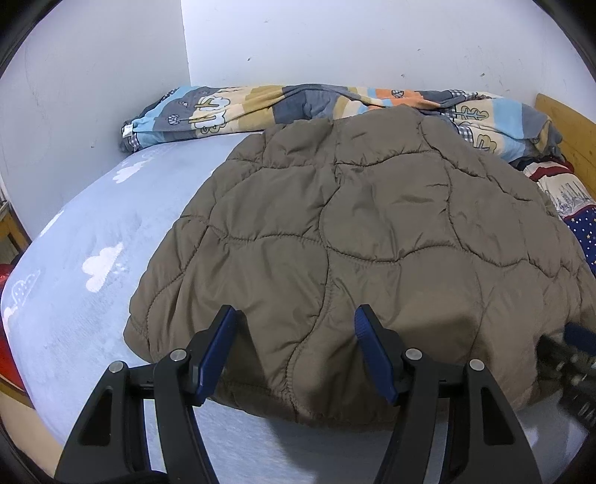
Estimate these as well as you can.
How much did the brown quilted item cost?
The photo can't show its price.
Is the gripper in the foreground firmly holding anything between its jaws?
No, its jaws look open, with the brown quilted item lying just in front of them.
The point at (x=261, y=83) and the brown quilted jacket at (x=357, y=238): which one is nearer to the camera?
I'd say the brown quilted jacket at (x=357, y=238).
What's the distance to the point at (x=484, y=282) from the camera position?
It's roughly 10.7 cm from the lens.
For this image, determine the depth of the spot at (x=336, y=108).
Roughly 54.0 cm from the viewpoint.
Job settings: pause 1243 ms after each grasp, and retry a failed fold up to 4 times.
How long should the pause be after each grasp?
1243 ms
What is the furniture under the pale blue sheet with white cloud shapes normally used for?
It looks like a bed, which is normally used for sleeping or resting.
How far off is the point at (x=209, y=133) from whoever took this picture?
Maybe 61.9 cm.
